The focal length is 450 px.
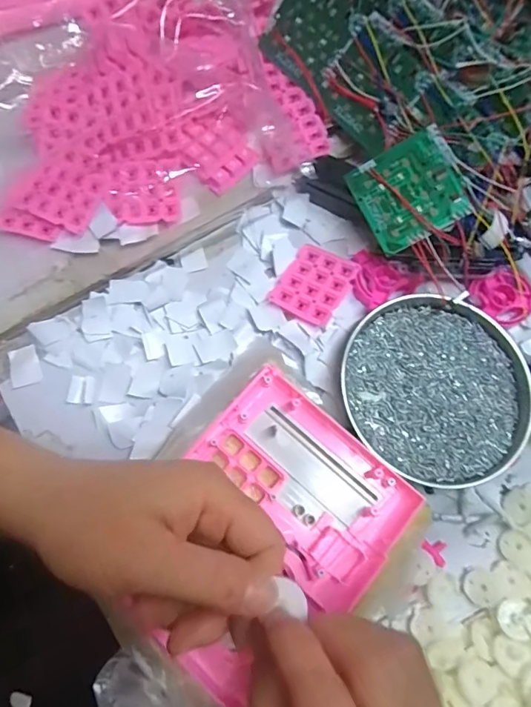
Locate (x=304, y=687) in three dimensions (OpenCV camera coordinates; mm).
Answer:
(13, 114, 154)

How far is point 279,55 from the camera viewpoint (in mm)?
388

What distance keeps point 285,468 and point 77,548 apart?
0.15 metres

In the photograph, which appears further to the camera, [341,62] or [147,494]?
[341,62]

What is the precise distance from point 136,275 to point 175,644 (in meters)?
0.26

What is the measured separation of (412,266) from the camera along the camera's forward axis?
34.6 cm

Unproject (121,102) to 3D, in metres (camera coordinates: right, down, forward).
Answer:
(-0.113, -0.198, 0.357)

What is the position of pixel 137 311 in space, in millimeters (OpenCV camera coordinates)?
(-99, -32, 349)

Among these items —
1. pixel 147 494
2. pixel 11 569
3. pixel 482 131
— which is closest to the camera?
pixel 147 494

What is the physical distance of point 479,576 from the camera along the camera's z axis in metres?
0.31

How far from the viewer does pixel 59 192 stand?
34.6cm

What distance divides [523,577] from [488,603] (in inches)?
1.20

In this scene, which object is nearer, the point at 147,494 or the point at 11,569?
the point at 147,494

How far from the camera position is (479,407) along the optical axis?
1.085ft

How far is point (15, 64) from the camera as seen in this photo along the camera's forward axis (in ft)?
1.24

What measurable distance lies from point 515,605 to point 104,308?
1.143 ft

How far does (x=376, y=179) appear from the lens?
343 millimetres

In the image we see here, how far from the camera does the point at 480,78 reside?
323 millimetres

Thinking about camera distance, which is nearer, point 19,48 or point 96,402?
point 96,402

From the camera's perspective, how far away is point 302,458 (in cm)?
30.1

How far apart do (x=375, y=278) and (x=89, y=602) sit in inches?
14.15

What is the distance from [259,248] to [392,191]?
0.362 ft

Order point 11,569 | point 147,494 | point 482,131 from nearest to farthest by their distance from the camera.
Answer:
point 147,494
point 482,131
point 11,569
